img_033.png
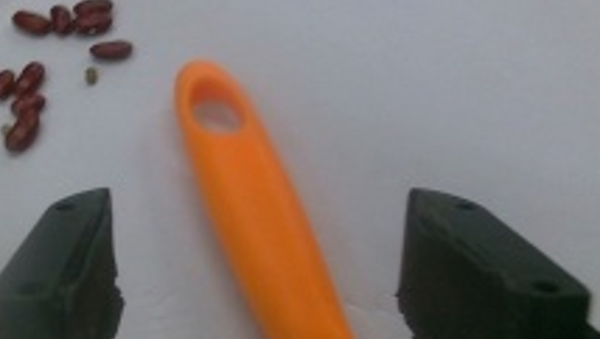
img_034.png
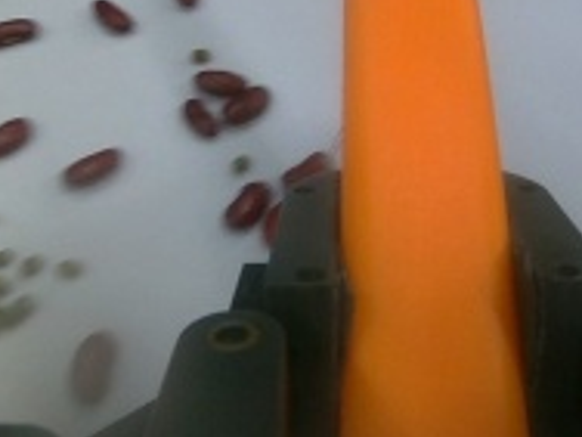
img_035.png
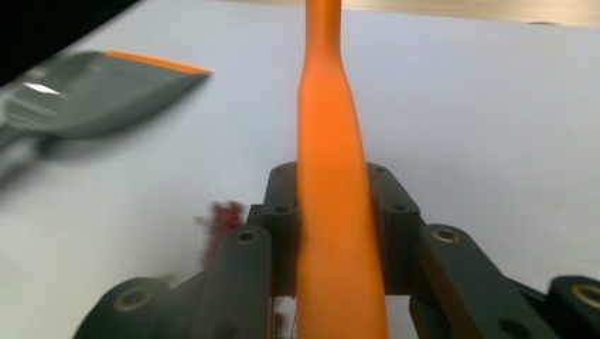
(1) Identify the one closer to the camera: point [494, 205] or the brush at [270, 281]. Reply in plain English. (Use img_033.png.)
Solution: Looks like the brush at [270, 281].
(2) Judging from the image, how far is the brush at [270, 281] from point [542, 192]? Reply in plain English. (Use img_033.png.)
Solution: Roughly 8.9 cm in a straight line.
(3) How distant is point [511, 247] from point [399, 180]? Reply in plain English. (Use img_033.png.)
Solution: About 10.7 cm, straight-line.
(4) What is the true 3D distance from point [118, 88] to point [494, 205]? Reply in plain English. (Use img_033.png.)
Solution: Approximately 12.4 cm.
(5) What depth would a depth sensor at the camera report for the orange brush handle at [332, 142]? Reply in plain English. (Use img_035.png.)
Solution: It's about 9.5 cm away.
